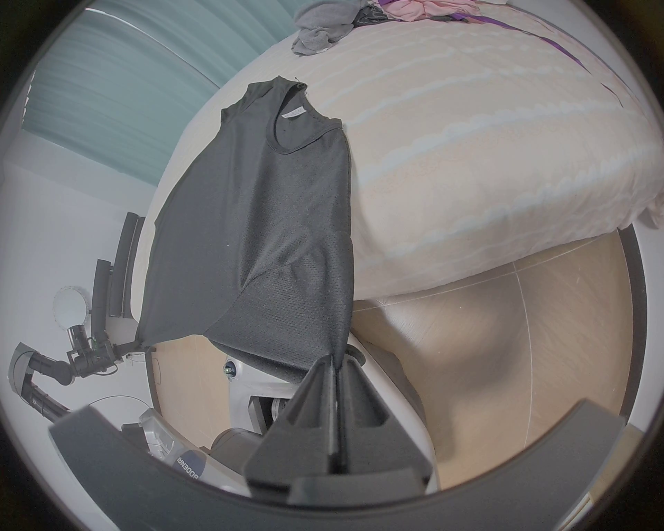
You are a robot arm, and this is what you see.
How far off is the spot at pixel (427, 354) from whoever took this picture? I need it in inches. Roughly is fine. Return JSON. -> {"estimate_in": 16}
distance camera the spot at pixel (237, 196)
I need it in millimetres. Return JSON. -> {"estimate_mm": 206}
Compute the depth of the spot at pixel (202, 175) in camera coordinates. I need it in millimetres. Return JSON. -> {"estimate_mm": 291}
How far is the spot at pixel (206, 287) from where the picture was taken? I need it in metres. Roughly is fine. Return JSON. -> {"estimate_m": 0.21}
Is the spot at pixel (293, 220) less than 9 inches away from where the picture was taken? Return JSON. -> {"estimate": true}
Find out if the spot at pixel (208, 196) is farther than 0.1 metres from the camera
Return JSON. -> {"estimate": true}
